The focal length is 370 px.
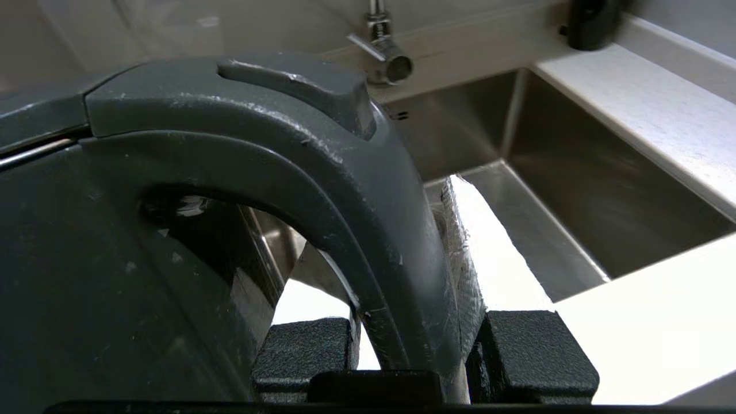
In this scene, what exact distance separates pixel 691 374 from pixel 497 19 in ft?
1.938

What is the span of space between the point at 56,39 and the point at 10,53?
82 mm

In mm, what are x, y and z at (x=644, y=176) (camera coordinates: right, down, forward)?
(348, -50, 471)

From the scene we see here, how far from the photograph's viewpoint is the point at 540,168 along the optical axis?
0.649 metres

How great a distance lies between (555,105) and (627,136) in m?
0.123

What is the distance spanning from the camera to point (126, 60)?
0.507m

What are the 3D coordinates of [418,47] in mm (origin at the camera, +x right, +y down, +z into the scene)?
(84, -288, 639)

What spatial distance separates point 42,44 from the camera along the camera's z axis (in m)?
0.445

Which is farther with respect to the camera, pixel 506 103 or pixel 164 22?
pixel 506 103

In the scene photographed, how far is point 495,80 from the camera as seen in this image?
622mm

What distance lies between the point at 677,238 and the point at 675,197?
0.052m

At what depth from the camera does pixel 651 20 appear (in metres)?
0.559

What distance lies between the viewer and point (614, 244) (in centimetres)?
54.8

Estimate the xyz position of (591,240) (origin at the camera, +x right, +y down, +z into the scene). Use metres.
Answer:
(0.350, 0.040, 0.589)

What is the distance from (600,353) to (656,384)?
4.2 centimetres

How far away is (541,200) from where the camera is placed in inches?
26.43

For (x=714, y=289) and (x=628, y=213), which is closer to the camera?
(x=714, y=289)

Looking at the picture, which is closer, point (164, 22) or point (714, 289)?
point (714, 289)

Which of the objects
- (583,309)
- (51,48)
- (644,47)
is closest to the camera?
(583,309)

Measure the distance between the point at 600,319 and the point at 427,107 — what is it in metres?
0.406

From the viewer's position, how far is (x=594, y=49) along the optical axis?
2.018 ft

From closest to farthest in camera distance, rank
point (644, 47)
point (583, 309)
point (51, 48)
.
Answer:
point (583, 309) → point (51, 48) → point (644, 47)

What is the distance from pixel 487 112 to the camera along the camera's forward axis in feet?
2.161
